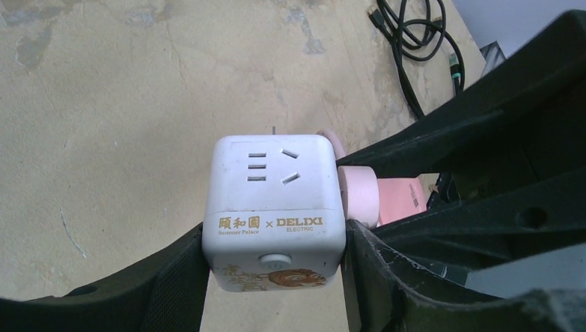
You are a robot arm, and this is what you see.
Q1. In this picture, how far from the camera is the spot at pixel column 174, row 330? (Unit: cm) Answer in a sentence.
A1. From the viewpoint of this photo, the spot at pixel column 174, row 330 is 9.2 centimeters away.

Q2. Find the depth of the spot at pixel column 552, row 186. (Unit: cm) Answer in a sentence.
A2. In this image, the depth of the spot at pixel column 552, row 186 is roughly 11.4 centimeters.

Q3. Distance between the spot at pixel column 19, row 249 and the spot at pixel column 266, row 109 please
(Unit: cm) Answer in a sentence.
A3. The distance of the spot at pixel column 19, row 249 from the spot at pixel column 266, row 109 is about 20.5 centimeters.

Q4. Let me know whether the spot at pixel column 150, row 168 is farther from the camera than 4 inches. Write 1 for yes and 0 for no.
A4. 1

